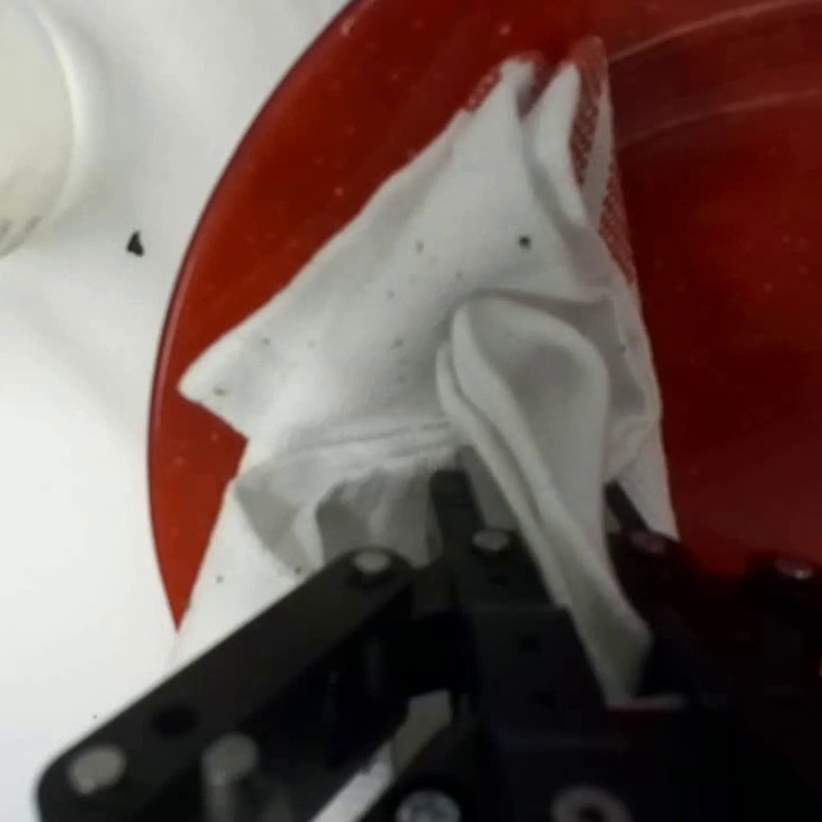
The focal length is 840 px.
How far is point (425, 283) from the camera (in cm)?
14.4
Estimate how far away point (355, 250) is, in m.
0.149
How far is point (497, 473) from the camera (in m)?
0.130
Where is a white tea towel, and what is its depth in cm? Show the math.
Position in the image: (450, 338)
Endpoints: (192, 366), (652, 368)
Size in the image = √((652 - 192)² + (368 - 366)²) = 460 px
Real size ≈ 8.4 cm
Distance = focal length × real size / size in the image = 840 × 8.4 / 460 = 15.3 cm
